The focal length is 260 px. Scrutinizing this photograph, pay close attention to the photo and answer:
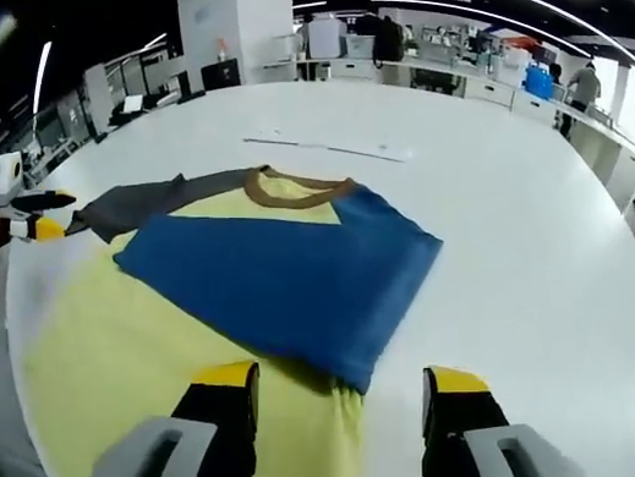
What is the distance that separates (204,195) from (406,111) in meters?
0.459

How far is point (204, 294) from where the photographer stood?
19.4 centimetres

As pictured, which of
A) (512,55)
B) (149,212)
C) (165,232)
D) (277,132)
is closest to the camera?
(165,232)

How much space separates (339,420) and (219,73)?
2918 millimetres

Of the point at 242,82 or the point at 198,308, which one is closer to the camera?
the point at 198,308

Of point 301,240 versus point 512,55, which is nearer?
point 301,240

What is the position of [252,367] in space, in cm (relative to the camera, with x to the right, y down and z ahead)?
(-2.7, 5.2, 9.4)

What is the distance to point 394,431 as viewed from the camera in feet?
0.377

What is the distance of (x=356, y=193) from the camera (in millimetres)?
273

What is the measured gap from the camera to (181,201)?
12.06 inches

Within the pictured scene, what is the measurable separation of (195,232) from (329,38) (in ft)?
7.920

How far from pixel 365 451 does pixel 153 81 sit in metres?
5.797

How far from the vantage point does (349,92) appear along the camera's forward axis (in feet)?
2.209

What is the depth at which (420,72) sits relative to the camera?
7.933 ft

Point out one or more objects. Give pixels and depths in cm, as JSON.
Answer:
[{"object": "folded-in blue sleeve", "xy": [284, 270], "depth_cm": 20.4}, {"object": "garment", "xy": [155, 355], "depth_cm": 15.8}]

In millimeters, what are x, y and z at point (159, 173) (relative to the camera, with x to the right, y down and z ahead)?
(-288, -119, 397)

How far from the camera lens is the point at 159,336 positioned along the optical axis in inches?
6.68

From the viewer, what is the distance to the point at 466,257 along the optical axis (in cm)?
20.2
